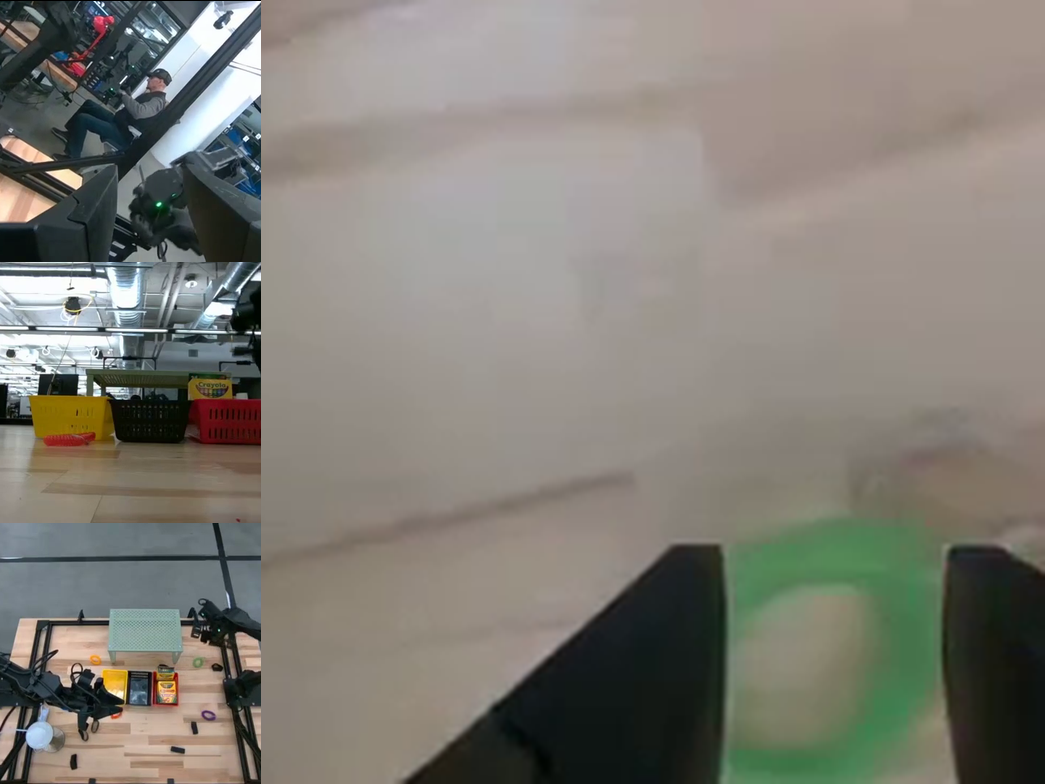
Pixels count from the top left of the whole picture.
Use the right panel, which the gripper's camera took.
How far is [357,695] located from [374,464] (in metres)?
0.041

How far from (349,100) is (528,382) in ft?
0.172

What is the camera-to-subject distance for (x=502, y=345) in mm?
225

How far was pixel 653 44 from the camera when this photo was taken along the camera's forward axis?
21.3cm

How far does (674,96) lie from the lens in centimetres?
21.4

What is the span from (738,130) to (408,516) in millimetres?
83

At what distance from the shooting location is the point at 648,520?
0.228 meters

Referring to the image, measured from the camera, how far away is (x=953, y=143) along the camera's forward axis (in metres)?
0.210

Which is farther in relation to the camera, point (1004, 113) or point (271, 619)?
point (271, 619)

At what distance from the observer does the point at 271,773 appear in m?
0.246

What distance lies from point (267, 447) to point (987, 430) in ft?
0.384

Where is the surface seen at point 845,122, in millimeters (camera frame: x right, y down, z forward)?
(30, -41, 211)

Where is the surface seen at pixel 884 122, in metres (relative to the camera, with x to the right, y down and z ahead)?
(0.035, -0.041, 0.211)

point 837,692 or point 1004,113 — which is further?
point 837,692

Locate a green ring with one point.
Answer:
(820, 666)

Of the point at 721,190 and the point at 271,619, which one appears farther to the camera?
the point at 271,619

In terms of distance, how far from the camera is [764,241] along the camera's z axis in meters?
0.217

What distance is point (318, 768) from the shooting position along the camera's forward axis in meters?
0.245
